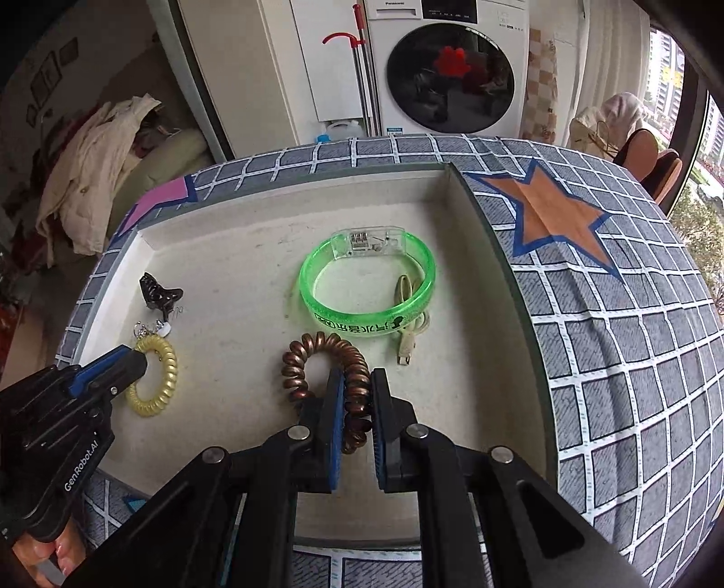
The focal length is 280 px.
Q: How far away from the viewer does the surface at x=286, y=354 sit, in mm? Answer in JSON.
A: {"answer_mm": 134}
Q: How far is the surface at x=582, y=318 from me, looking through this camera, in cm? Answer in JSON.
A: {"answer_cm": 13.2}
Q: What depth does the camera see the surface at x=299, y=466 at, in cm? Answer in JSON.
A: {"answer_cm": 6.6}
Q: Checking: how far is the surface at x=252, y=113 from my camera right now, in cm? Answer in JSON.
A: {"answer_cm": 70.9}
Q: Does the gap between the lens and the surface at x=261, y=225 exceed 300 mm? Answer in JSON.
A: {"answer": false}
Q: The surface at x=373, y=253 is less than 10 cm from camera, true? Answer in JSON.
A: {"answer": false}
